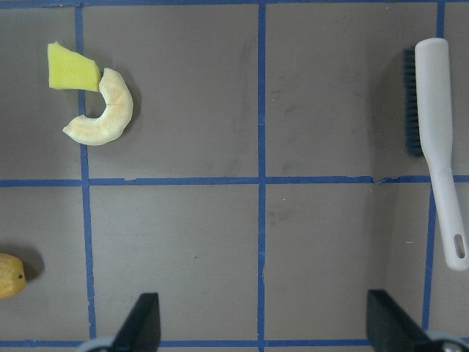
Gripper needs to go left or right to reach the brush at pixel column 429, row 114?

right

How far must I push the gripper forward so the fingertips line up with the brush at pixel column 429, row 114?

0.253 metres

